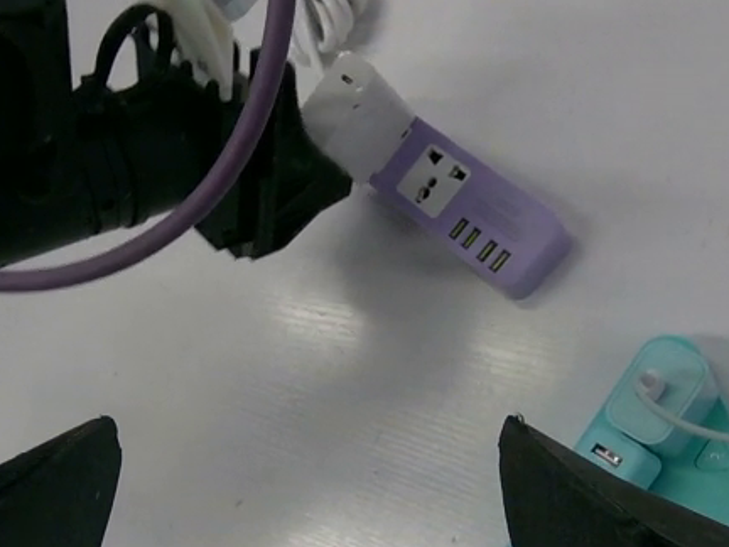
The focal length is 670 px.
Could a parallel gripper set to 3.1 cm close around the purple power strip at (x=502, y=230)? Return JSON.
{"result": false}
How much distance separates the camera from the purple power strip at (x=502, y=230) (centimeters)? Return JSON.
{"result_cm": 36.3}
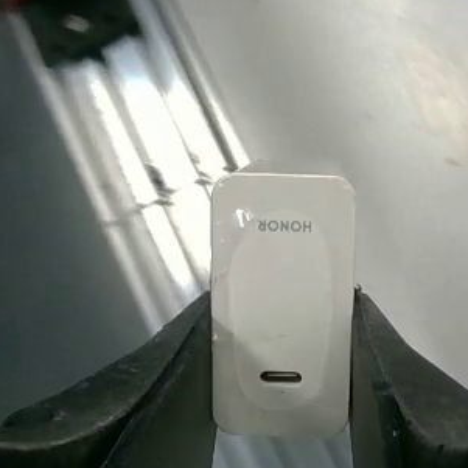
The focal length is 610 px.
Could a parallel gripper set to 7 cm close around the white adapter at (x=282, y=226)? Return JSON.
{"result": true}
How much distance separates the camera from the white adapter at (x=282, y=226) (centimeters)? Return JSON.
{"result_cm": 12.0}
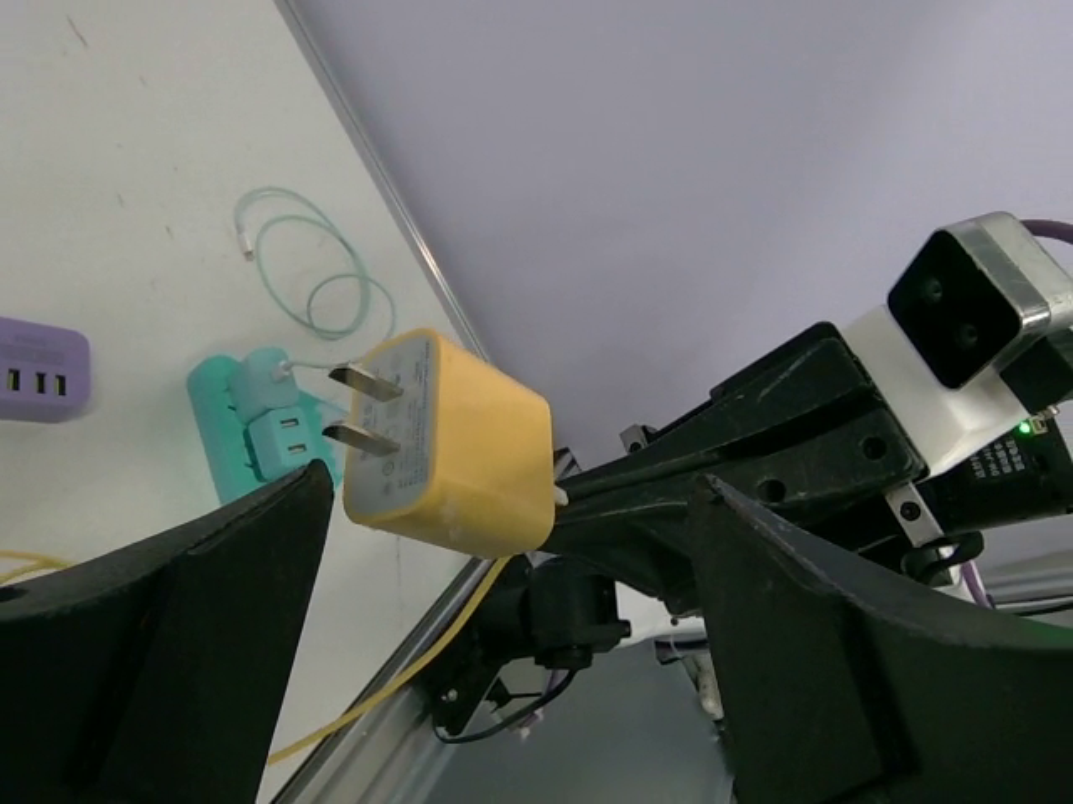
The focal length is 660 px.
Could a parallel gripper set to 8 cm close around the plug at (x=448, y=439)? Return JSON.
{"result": true}
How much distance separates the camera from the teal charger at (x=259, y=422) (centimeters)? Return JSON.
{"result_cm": 43.2}
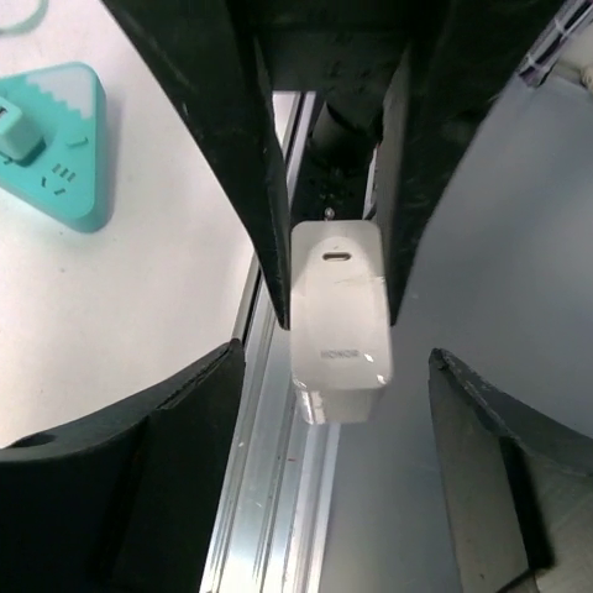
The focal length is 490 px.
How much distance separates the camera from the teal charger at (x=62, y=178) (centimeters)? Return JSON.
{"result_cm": 36.7}
